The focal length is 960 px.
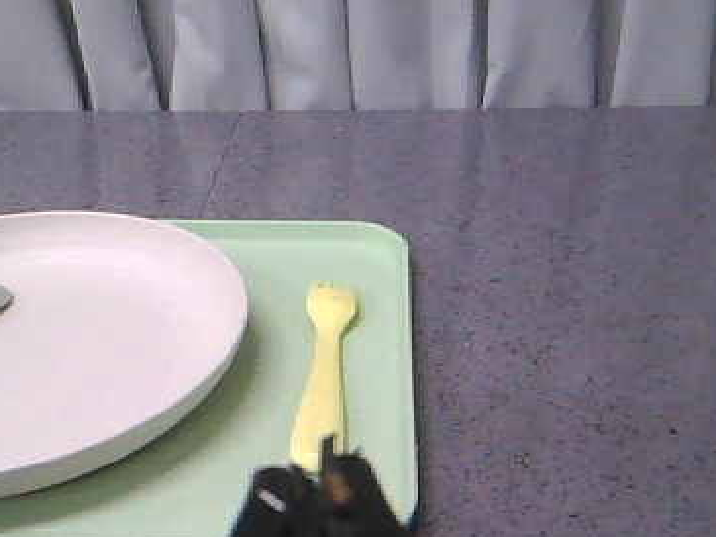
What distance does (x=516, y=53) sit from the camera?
758 mm

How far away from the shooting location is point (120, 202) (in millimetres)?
625

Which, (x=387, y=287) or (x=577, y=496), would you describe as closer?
(x=577, y=496)

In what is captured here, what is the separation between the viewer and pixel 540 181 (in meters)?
0.654

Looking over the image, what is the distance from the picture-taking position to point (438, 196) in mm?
632

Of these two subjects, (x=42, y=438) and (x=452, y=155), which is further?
(x=452, y=155)

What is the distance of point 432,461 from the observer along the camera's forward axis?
15.65 inches

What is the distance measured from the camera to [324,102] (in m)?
0.784

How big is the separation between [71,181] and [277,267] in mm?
200

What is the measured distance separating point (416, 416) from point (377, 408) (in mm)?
17

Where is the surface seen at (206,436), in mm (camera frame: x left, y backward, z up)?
(65, -409, -72)

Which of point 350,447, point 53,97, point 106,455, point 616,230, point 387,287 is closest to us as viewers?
point 106,455

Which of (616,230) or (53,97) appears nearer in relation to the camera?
(616,230)

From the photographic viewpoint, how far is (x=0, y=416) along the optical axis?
419mm

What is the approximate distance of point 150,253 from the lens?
519mm

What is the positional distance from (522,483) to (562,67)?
459 mm

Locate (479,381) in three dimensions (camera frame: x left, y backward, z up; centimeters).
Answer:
(-5.6, -44.8, -5.2)

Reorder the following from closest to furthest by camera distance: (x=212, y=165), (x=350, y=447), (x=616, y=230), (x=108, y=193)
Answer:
(x=350, y=447) → (x=616, y=230) → (x=108, y=193) → (x=212, y=165)

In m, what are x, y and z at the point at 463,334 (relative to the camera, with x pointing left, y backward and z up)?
(-0.052, -0.484, -0.033)

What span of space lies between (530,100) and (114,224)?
0.384 metres

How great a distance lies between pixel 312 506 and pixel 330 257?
45.3 cm

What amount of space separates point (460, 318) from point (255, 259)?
0.127 metres

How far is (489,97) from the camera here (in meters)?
0.777
